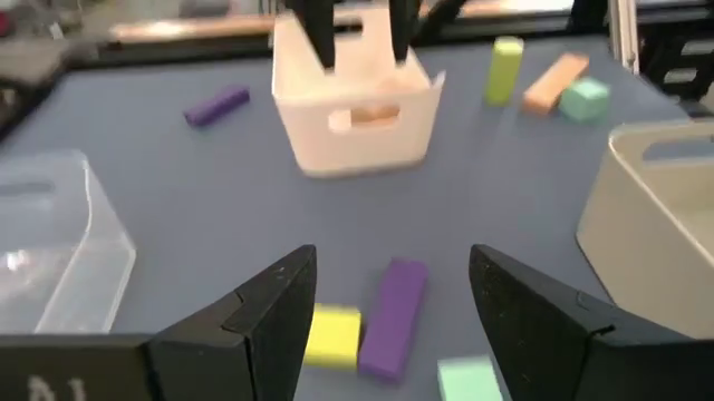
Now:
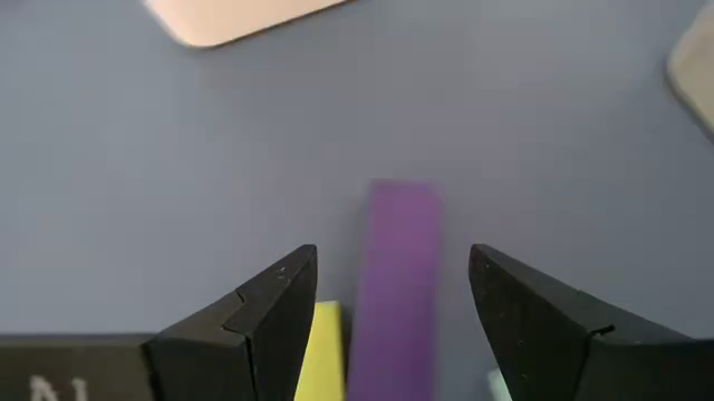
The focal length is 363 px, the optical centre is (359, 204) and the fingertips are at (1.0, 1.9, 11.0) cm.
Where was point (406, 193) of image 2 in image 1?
[408, 271]
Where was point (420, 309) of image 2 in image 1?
[406, 336]
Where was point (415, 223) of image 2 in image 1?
[410, 287]
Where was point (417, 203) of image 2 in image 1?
[413, 277]
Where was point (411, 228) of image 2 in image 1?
[406, 290]
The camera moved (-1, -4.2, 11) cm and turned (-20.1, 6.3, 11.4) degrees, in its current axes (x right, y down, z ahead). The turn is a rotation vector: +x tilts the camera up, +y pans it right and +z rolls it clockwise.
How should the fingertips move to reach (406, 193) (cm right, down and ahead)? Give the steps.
In image 1: (408, 271)
Lens distortion: small
Without the rotation = (408, 271) rotated by (20.1, -6.3, -11.4) degrees = (367, 136)
Disparity in y = 136 - 193 = -57 px
Pixels from centre = 136 - 204 = -68 px
Depth = (focal length * move down - pixels from centre * move ahead) / disparity = (363 * (-4.2) - (-68) * 11) / (-57) = (-1524.6 - (-748)) / (-57) = -776.6 / (-57) = 13.6 cm
Right of the camera = (x - centre x) * depth / focal length = (406 - 359) * 13.6 / 363 = 1.8 cm
Down from the camera = (y - centre y) * depth / focal length = (193 - 204) * 13.6 / 363 = -0.4 cm
From the fingertips = (right, down, depth) - fingertips = (1.8, -0.4, 13.6) - (1.0, 1.9, 11.0) = (0.8, -2.3, 2.6) cm
Is that point where the fingertips would close? no
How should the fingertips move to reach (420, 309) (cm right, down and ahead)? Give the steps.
In image 1: (406, 336)
Lens distortion: small
Without the rotation = (406, 336) rotated by (20.1, -6.3, -11.4) degrees = (375, 196)
Disparity in y = 196 - 309 = -113 px
Pixels from centre = 196 - 204 = -8 px
Depth = (focal length * move down - pixels from centre * move ahead) / disparity = (363 * (-4.2) - (-8) * 11) / (-113) = (-1524.6 - (-88)) / (-113) = -1436.6 / (-113) = 12.7 cm
Right of the camera = (x - centre x) * depth / focal length = (420 - 359) * 12.7 / 363 = 2.1 cm
Down from the camera = (y - centre y) * depth / focal length = (309 - 204) * 12.7 / 363 = 3.7 cm
From the fingertips = (right, down, depth) - fingertips = (2.1, 3.7, 12.7) - (1.0, 1.9, 11.0) = (1.1, 1.8, 1.7) cm
Is that point where the fingertips would close? no
